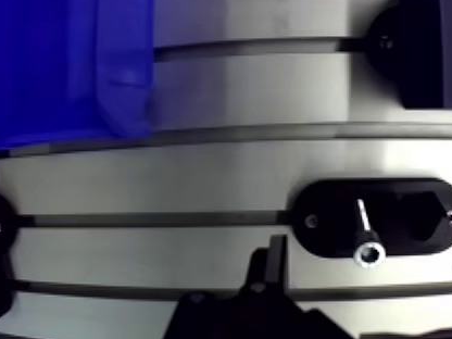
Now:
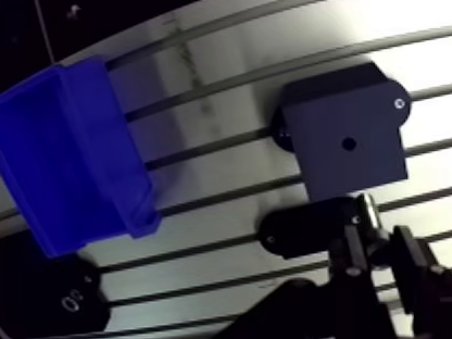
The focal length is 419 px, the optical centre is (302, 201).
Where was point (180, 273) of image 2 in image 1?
[141, 257]
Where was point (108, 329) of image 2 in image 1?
[1, 328]
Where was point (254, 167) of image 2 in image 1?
[321, 95]
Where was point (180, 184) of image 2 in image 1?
[196, 97]
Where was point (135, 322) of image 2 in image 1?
[45, 327]
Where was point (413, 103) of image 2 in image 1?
out of view
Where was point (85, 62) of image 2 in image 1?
out of view
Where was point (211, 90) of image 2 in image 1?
out of view
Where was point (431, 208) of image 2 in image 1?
out of view
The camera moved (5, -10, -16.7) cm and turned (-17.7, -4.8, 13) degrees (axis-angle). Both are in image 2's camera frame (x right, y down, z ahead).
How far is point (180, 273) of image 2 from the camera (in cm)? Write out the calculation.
Match in image 1: (141, 257)
Lens distortion: too large to triangulate
Estimated depth ~ 42.9 cm
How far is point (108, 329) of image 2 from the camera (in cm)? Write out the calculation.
Match in image 1: (1, 328)
Lens distortion: too large to triangulate
Estimated depth ~ 48.0 cm
